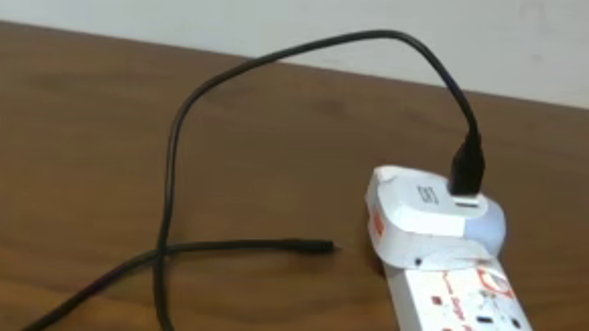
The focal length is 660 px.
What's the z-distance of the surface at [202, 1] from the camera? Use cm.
59.0 centimeters.
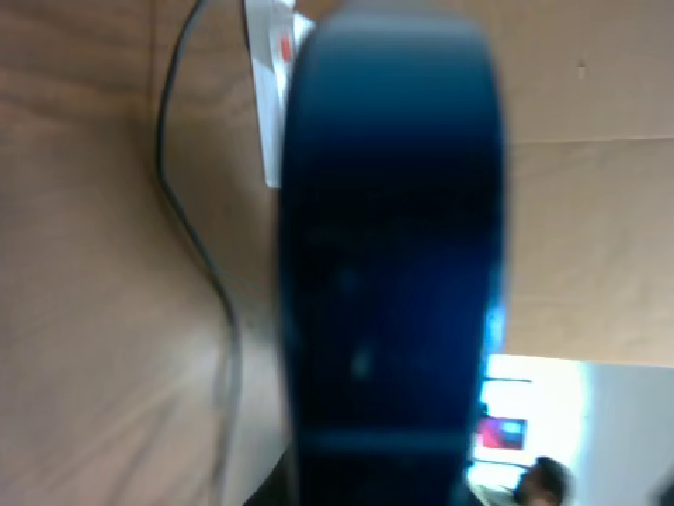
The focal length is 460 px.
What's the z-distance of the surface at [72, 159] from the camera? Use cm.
24.1 centimeters.
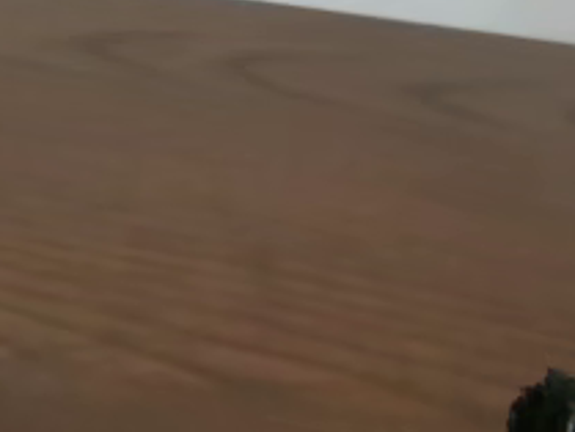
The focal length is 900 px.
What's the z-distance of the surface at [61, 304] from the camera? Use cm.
33.9 centimeters.
